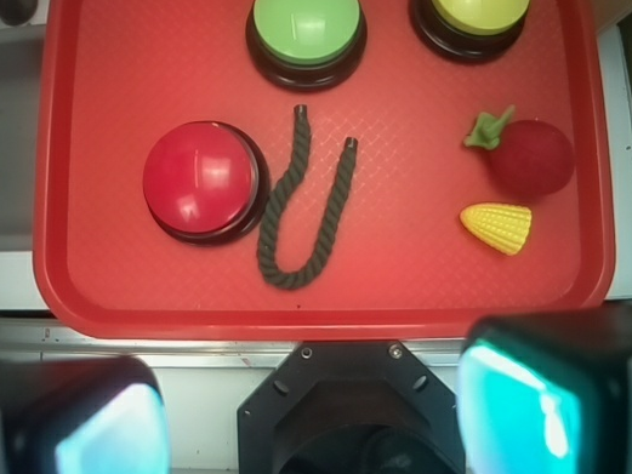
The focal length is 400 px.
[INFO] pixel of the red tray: 83,291
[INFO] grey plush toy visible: NO.
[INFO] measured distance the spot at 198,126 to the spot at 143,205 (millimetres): 73
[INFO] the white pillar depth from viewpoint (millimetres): No white pillar visible.
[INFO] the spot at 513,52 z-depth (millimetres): 297
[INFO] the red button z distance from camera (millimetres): 252
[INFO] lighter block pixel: Can't see any lighter block.
